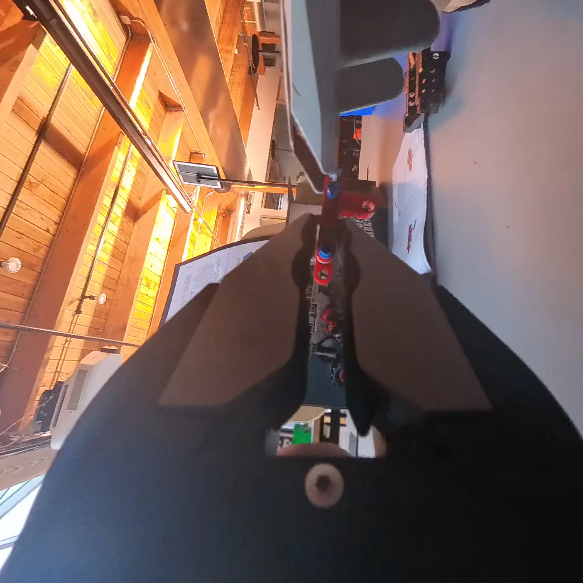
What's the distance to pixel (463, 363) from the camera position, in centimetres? 7.1 centimetres
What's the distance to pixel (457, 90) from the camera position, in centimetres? 22.1 centimetres
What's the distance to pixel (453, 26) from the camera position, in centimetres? 23.4 centimetres
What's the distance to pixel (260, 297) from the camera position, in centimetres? 9.3 centimetres
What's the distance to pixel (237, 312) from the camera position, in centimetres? 8.9 centimetres
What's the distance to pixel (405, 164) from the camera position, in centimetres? 36.0 centimetres
